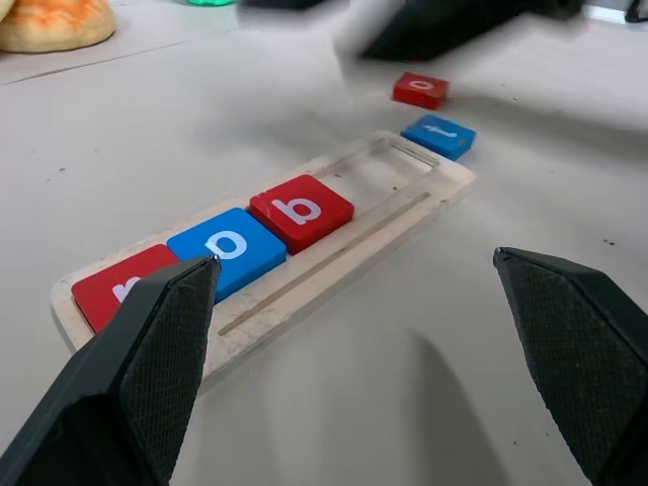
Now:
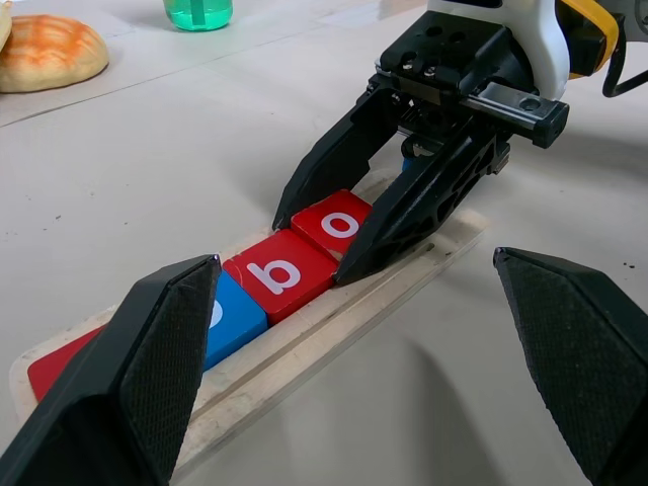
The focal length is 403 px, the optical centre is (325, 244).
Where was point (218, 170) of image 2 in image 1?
[230, 128]
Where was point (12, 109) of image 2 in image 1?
[21, 68]
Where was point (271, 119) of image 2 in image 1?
[279, 87]
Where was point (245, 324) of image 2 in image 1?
[269, 251]
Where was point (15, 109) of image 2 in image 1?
[24, 68]
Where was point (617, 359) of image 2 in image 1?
on the gripper
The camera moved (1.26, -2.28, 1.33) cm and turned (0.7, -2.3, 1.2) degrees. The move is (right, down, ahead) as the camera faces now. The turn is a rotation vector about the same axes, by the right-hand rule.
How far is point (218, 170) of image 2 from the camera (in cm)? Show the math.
Same point in image 1: (230, 128)
Lens distortion: small
Corrected for the turn = (230, 128) rotated by (-0.7, 2.3, -1.2) degrees = (245, 136)
Parallax in y = 136 - 170 = -34 px
Pixels from centre = 136 - 244 = -108 px
Depth = (focal length · move down - pixels from centre · move ahead) / parallax = (403 · (-2.28) - (-108) · 1.33) / (-34) = (-918.84 - (-143.64)) / (-34) = -775.2 / (-34) = 22.8 cm
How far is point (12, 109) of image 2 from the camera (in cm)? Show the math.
Same point in image 1: (21, 68)
Lens distortion: too large to triangulate
Depth ≈ 28.1 cm
